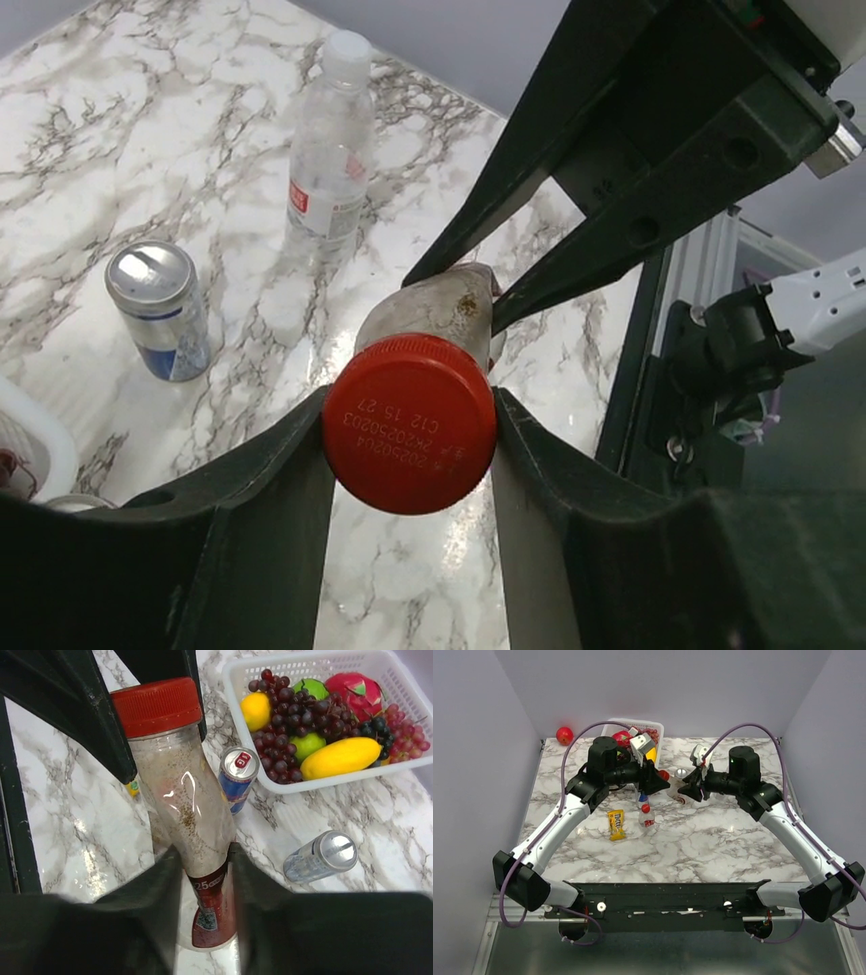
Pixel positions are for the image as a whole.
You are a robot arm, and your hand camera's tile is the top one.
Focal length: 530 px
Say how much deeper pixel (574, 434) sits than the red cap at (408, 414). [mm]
Depth difference is 406 millimetres.
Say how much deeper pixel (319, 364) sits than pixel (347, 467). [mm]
Depth difference is 359 millimetres.
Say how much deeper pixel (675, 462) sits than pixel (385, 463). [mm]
Depth difference is 419 millimetres.
